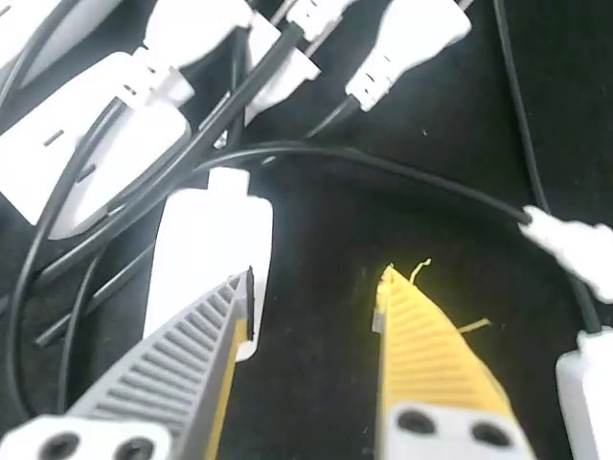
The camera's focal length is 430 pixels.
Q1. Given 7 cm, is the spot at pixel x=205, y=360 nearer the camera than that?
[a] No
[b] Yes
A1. [a] No

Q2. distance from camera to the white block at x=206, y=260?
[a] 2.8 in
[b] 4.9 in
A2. [b] 4.9 in

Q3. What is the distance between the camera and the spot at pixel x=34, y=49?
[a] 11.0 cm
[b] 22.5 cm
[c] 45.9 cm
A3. [a] 11.0 cm

